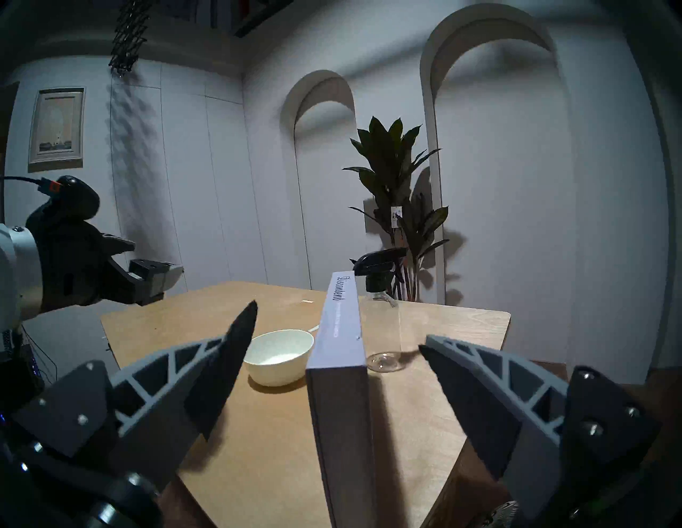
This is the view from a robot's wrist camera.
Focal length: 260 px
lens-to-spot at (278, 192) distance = 237 centimetres
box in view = Y
